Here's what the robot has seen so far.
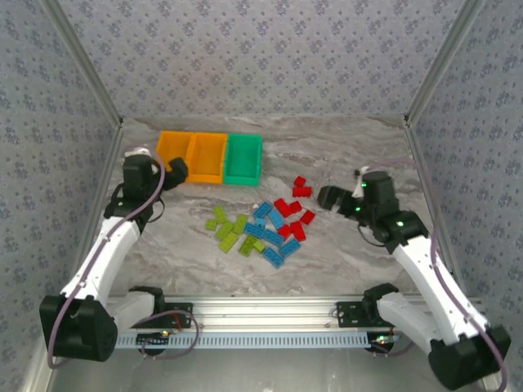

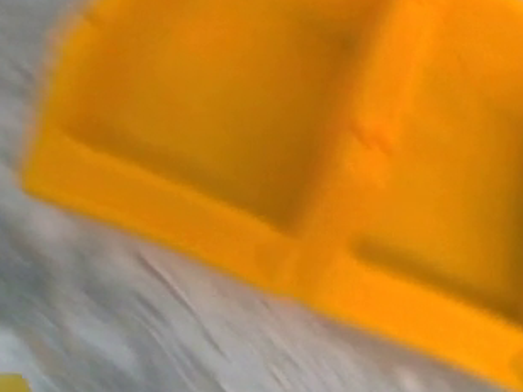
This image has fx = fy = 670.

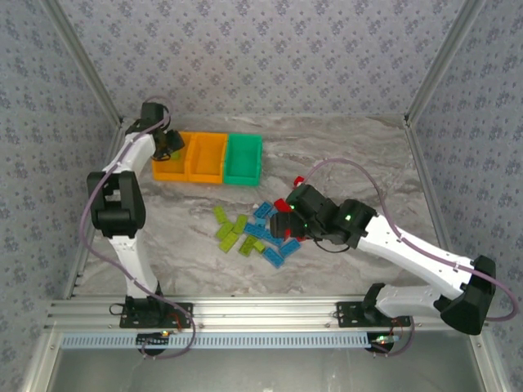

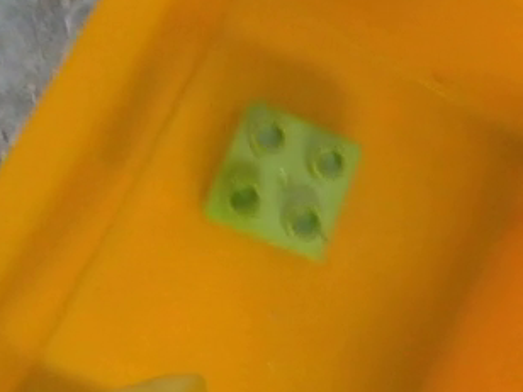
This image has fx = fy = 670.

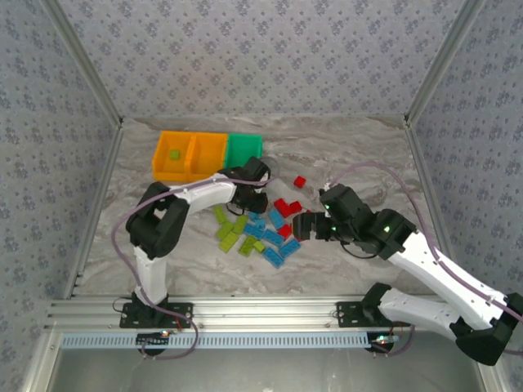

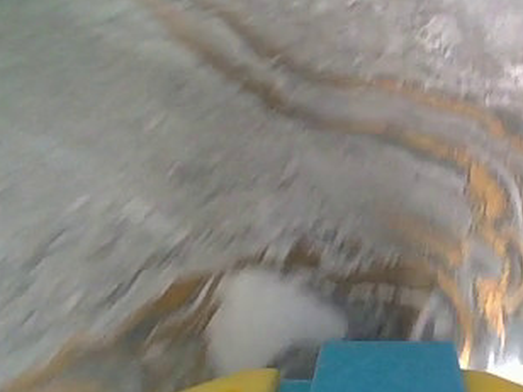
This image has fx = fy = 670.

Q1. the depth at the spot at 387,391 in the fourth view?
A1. It's roughly 0.188 meters from the lens.

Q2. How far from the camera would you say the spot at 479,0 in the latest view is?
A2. The camera is 0.100 meters from the spot at 479,0 in the latest view.

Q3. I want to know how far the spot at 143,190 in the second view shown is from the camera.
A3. It's roughly 0.274 meters from the lens.

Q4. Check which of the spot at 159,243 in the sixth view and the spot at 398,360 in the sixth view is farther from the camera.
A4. The spot at 159,243 in the sixth view, I'd say.

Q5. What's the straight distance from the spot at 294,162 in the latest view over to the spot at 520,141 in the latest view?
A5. About 0.037 meters.

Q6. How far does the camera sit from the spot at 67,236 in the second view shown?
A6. It's about 0.304 meters away.

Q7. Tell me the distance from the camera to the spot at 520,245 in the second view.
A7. The depth is 0.343 meters.

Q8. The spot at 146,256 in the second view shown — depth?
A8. Maybe 0.307 meters.

